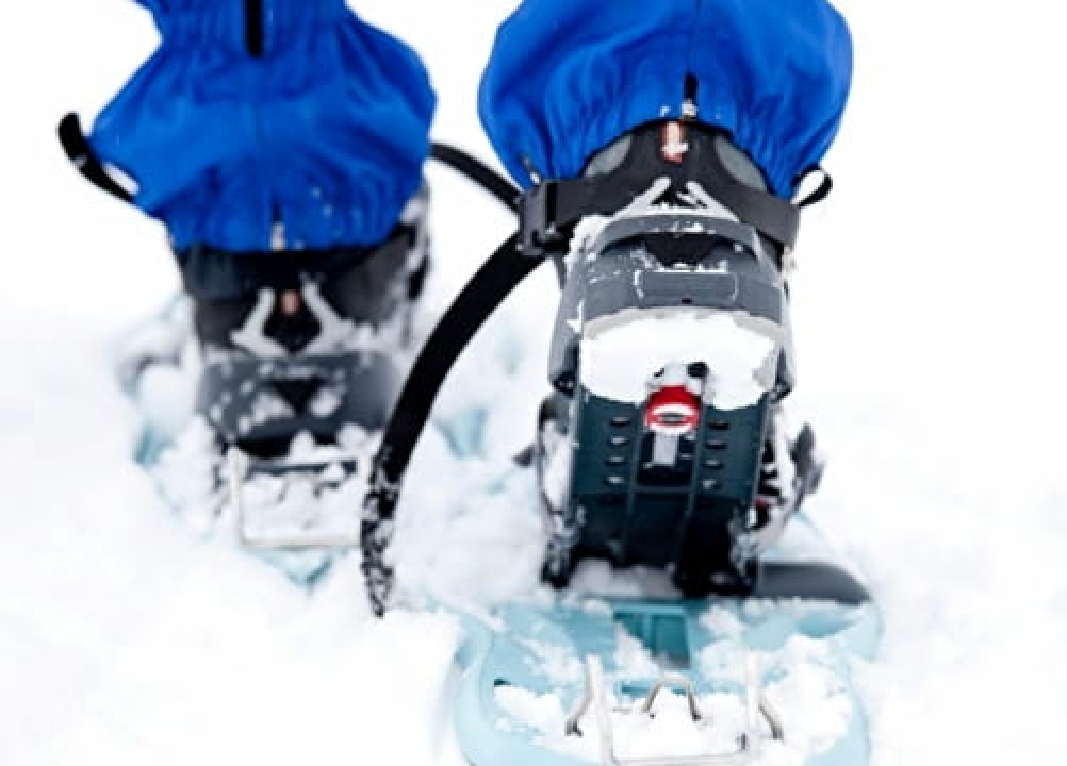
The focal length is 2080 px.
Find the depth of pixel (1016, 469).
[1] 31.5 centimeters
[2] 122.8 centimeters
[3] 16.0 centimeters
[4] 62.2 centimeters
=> 2
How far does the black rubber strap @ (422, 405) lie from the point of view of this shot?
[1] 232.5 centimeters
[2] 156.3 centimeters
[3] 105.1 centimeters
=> 3
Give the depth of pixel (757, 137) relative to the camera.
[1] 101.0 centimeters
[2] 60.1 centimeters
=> 1
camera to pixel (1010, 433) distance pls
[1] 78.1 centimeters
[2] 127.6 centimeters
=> 2
